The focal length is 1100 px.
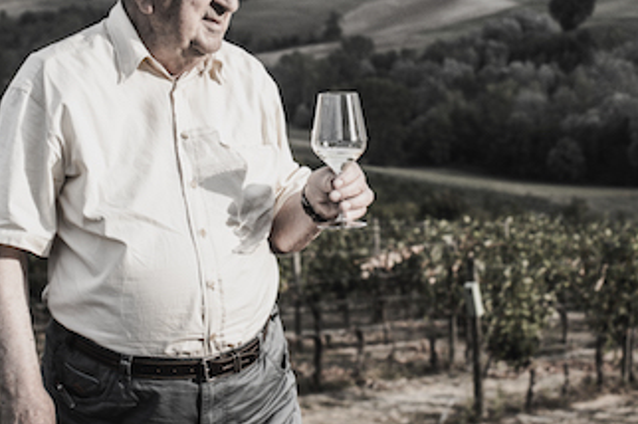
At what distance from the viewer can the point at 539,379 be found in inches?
491

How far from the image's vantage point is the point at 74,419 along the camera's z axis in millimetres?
2145

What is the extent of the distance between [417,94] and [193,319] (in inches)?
2107

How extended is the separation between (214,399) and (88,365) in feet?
0.81

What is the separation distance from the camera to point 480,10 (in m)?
69.0

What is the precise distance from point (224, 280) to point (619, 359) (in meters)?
11.9

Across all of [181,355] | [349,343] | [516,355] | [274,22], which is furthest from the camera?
[274,22]

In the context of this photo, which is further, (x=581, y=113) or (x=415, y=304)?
(x=581, y=113)

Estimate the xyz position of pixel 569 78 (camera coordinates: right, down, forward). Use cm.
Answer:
(1295, -690, 5576)

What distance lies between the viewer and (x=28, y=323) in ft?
6.69

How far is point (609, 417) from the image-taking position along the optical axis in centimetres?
1082

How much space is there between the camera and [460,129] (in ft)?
166

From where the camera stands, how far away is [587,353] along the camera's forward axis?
14117 mm

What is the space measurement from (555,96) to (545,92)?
9.31 feet

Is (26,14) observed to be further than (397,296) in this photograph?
Yes

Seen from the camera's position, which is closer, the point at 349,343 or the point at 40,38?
the point at 349,343

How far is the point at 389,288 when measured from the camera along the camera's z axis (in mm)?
15615

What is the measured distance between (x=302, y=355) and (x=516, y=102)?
132ft

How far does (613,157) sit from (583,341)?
33.0 meters

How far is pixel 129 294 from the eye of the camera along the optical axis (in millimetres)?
2109

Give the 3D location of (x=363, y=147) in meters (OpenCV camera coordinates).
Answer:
(0.09, -0.13, 2.22)

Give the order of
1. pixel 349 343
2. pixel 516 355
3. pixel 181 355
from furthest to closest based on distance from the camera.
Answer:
1. pixel 349 343
2. pixel 516 355
3. pixel 181 355

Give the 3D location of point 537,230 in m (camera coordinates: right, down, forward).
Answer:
(3.05, 0.27, 15.16)
